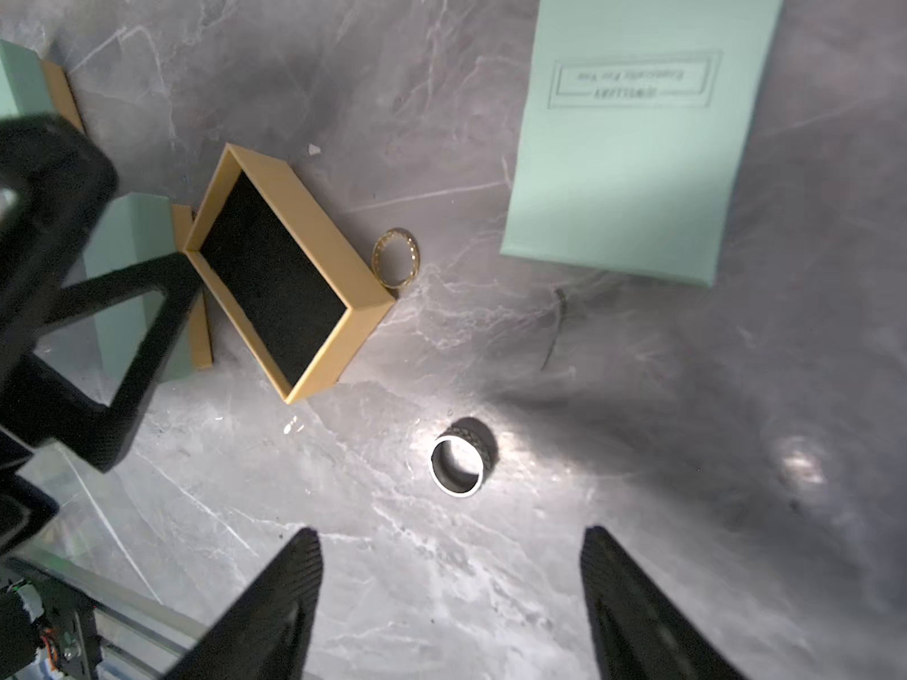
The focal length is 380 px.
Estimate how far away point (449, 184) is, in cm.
12.7
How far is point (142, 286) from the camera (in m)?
0.142
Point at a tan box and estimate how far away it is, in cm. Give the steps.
Position in the image: (304, 301)
Edges: (223, 308), (332, 223)
Size in pixels = √((332 − 223)² + (308 − 223)²) = 138 px
Physical size ≈ 5.4 cm
Depth = focal length × physical size / size in pixels = 380 × 5.4 / 138 = 14.9 cm
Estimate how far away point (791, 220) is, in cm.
9.0
